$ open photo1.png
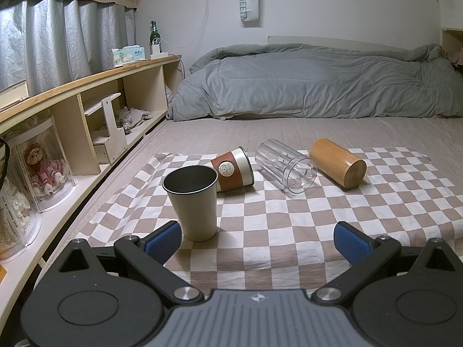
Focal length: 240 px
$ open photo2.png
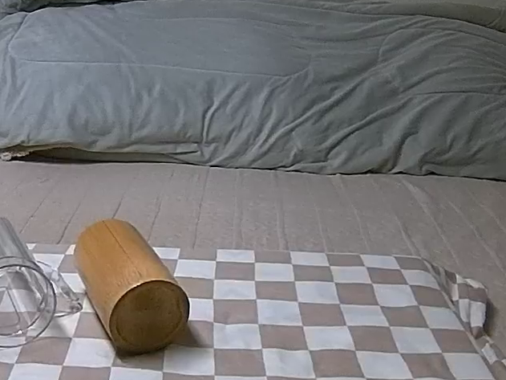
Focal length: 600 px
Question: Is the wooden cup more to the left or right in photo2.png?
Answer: left

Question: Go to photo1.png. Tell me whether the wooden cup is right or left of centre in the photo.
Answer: right

